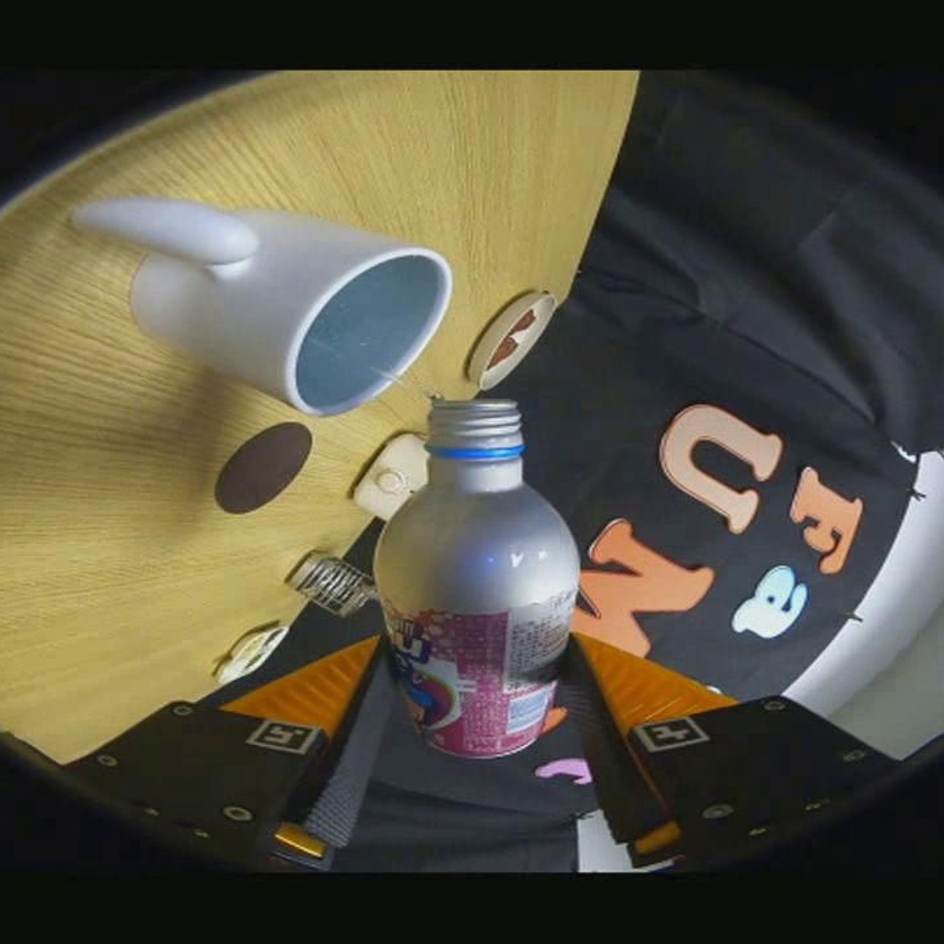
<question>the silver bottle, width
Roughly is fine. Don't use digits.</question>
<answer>fifty-nine millimetres</answer>
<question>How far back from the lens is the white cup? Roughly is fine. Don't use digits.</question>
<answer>ninety-nine millimetres</answer>
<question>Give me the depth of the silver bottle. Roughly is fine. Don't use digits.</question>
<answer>one hundred six millimetres</answer>
